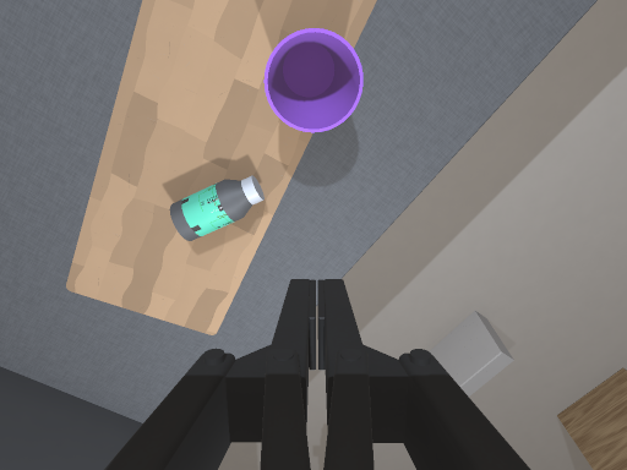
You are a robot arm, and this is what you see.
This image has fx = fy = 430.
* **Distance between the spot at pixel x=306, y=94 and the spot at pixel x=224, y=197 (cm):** 14 centimetres
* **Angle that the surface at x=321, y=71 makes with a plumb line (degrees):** 90 degrees
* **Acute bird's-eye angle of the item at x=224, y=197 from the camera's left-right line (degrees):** 24 degrees
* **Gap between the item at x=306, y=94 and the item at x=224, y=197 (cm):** 9 centimetres
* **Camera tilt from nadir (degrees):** 28 degrees
